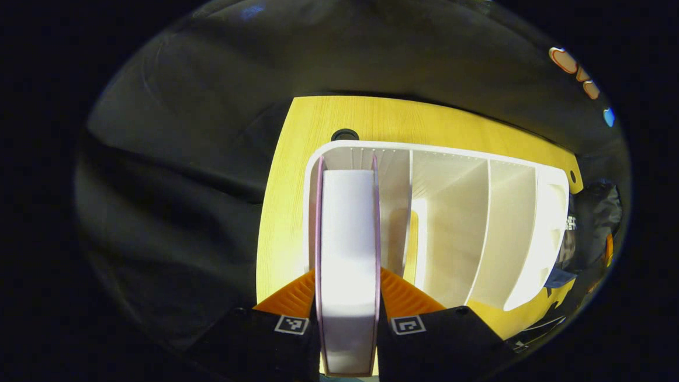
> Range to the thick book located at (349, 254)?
approx. 10.5 cm
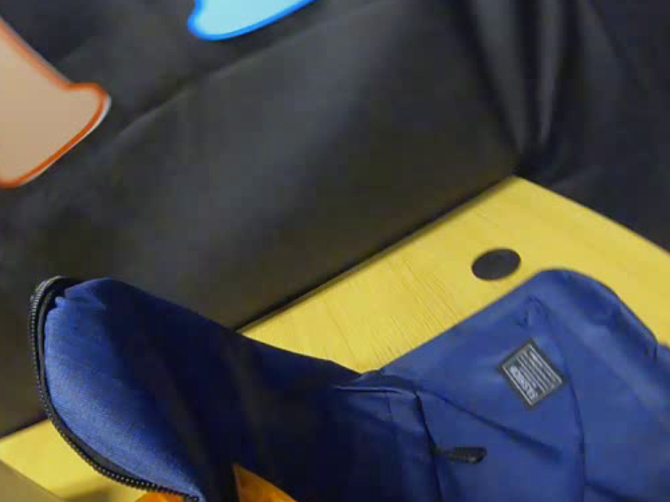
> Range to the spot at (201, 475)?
approx. 10.0 cm
